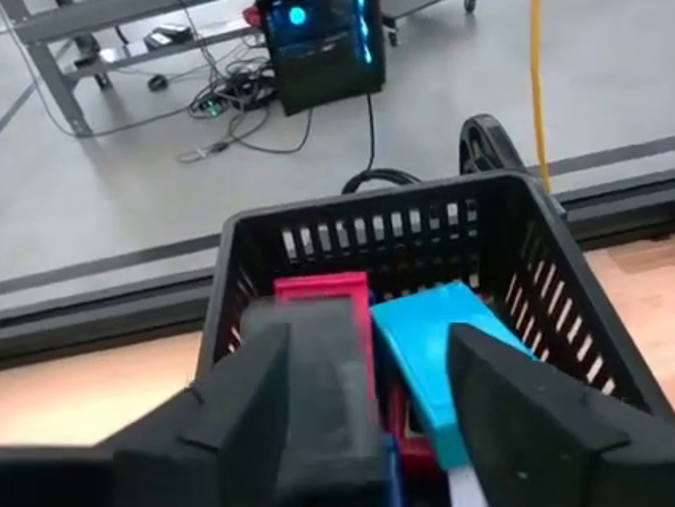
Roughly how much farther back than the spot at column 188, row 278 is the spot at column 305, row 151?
1689 mm
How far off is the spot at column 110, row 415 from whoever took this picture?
211 mm
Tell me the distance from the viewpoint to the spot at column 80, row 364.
235 mm
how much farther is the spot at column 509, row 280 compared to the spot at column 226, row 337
41 mm
